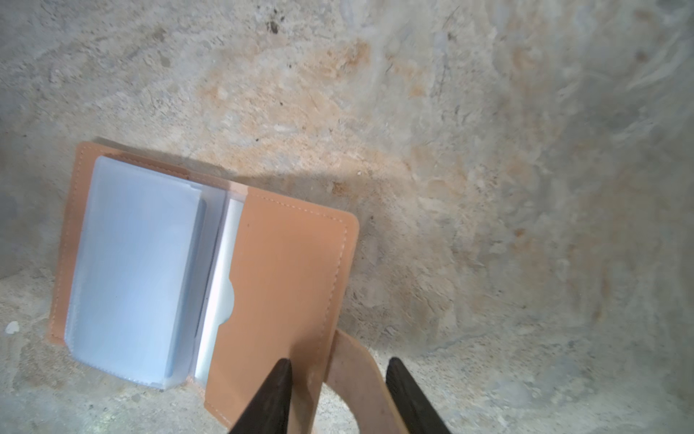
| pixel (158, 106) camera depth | 0.130 metres |
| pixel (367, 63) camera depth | 0.123 metres |
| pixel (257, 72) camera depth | 0.126 metres |
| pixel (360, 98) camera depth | 0.124 metres |
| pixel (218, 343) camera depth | 0.118 metres |
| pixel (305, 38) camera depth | 0.124 metres |
